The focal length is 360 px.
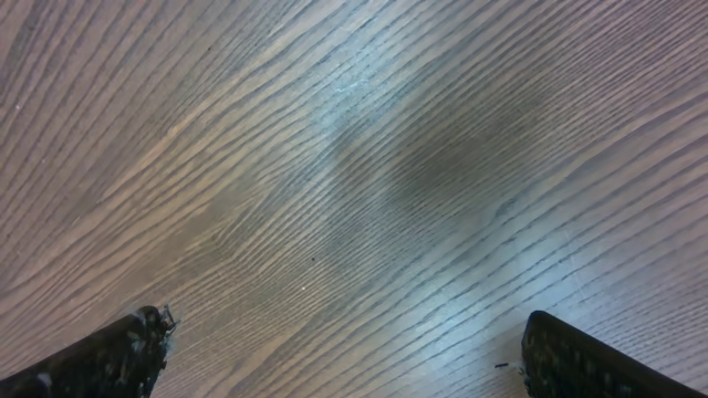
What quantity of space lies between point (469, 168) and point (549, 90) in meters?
0.060

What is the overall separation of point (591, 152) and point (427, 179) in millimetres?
93

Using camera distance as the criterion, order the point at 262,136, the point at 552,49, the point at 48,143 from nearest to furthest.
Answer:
the point at 552,49 < the point at 262,136 < the point at 48,143

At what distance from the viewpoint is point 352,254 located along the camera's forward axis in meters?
0.244

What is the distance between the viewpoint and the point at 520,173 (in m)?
0.212

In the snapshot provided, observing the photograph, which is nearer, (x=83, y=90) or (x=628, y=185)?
(x=628, y=185)

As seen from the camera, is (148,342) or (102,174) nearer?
(148,342)

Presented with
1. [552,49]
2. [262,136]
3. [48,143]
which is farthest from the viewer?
[48,143]

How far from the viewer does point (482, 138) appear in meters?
0.210

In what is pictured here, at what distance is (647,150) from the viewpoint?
198 mm

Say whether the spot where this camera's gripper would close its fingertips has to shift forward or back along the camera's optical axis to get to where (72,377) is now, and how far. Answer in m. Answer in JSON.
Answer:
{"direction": "back", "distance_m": 0.033}

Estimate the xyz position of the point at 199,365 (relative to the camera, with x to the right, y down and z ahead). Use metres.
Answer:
(-0.125, 0.139, 0.294)

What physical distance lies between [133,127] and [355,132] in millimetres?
153

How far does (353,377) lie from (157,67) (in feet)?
0.847

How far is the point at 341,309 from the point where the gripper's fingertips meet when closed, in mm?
169

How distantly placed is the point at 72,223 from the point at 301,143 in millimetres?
196

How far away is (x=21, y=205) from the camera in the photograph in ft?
0.904

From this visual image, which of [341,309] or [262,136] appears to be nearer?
[262,136]

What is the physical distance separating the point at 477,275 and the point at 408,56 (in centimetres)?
14.4

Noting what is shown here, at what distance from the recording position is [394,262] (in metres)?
0.241

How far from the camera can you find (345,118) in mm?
219

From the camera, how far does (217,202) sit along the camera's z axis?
9.79 inches

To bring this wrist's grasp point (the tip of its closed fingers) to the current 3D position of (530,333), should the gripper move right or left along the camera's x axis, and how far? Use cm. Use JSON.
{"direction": "right", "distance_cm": 4.7}

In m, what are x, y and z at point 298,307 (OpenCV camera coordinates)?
(-0.039, 0.081, 0.263)

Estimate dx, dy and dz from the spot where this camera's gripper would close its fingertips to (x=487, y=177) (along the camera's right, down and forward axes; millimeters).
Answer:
(82, -47, 121)

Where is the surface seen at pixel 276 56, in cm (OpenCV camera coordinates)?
(-4.5, -8.4, 21.5)

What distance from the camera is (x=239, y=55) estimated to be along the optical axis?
8.58 inches
